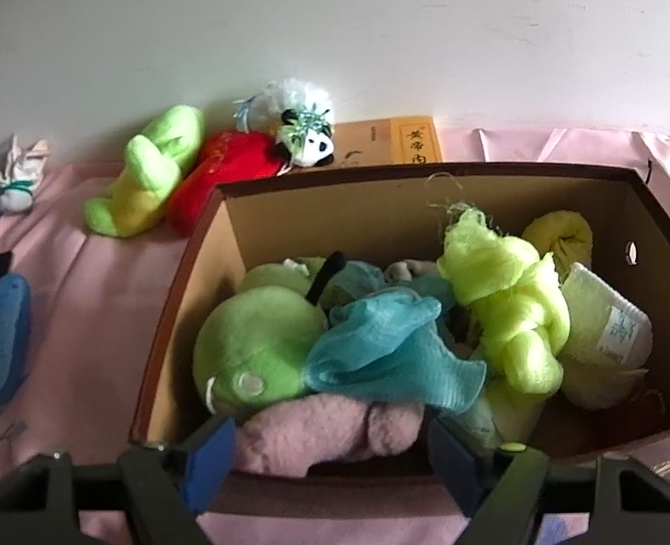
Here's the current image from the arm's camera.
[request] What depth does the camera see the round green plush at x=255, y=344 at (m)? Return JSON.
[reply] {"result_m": 0.234}
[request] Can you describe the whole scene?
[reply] A brown-rimmed box with a tan inside sits on a pink cloth and holds plush toys, bunched mesh and other soft items. Behind it, near a pale wall, are more toys, including a small panda, and an orange book or booklet with Chinese characters. Dark gripper jaws reach in from the bottom of the view.
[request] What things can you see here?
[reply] A brown box, a green plush, a pink plush, teal and yellow-green mesh items, a rolled yellow item, a whitish item with a label, a red item, a green and yellow plush, a small panda, an orange book or booklet, a blue object, a pink cloth and two gripper jaws.
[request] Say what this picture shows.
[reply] An open box filled with soft toys and fabric items sits on a pink cloth, with the gripper's jaws at the near edge.
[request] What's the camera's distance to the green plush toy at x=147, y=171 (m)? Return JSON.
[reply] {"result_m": 0.448}
